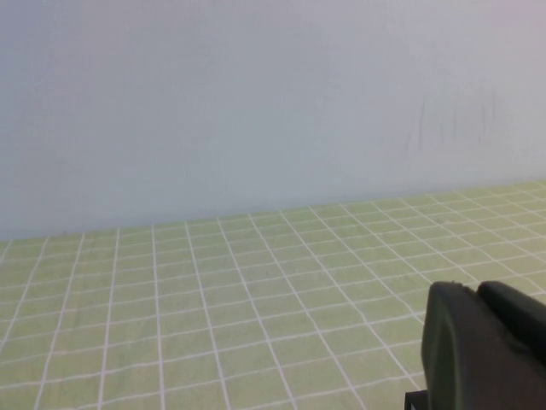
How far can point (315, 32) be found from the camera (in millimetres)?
709

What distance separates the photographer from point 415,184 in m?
0.822

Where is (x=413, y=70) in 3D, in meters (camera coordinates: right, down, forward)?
(0.209, -0.206, 0.756)

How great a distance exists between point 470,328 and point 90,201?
0.715 meters

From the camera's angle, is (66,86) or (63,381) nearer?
(63,381)

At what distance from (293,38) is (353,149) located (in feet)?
0.617

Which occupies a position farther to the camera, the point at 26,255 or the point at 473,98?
the point at 473,98

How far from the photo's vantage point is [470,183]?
837 millimetres

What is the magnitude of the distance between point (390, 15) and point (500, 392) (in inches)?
28.56

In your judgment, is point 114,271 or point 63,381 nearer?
point 63,381

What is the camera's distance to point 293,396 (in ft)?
1.298

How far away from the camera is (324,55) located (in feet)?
2.373

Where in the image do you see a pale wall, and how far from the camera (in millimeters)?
(257, 102), 731 millimeters

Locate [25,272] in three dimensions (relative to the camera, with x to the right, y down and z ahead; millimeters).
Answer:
(-300, 75, 638)

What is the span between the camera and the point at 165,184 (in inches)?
29.59

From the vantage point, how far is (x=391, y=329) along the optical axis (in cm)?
46.9

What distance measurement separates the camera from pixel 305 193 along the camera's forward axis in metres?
0.796

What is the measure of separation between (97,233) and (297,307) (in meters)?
0.362
